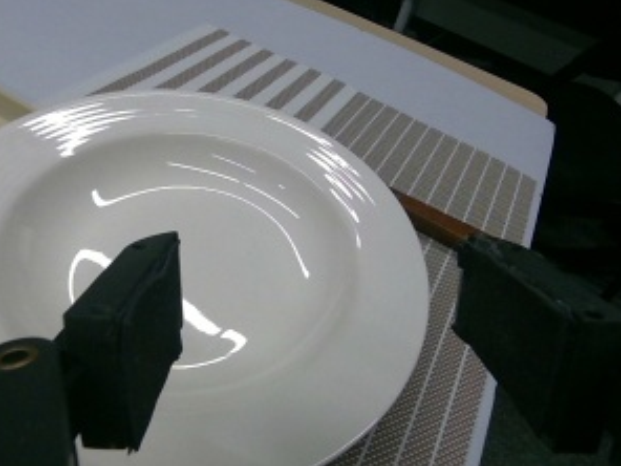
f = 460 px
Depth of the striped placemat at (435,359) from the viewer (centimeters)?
21.8 cm

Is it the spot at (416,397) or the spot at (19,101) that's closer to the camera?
the spot at (416,397)

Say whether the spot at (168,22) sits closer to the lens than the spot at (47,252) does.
no

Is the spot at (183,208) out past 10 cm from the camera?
yes

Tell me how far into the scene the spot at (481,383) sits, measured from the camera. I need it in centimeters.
21.7 cm

